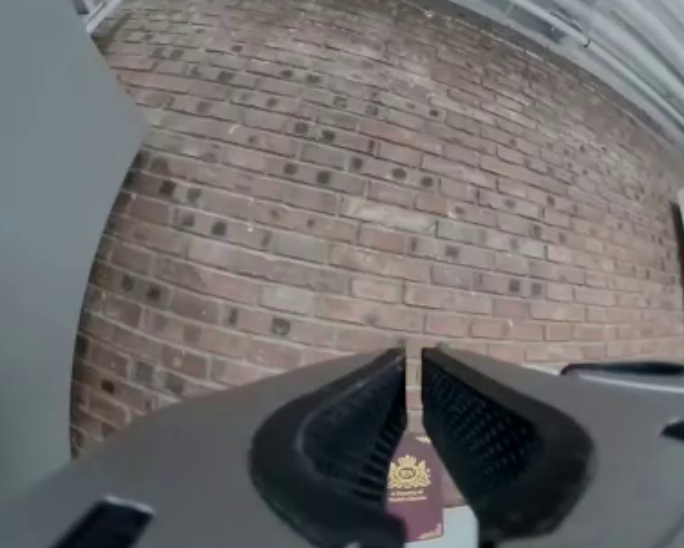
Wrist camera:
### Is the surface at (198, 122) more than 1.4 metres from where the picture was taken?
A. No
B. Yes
A. No

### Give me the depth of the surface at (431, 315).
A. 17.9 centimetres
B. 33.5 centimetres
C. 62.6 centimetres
C. 62.6 centimetres

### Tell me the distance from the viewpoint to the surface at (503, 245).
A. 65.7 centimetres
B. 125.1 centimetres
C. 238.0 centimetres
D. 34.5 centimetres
A. 65.7 centimetres

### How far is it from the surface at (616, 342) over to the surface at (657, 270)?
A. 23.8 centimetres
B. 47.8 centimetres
B. 47.8 centimetres

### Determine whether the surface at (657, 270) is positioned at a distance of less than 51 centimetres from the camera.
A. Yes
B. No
B. No

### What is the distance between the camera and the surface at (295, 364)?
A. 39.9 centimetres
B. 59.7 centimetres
B. 59.7 centimetres

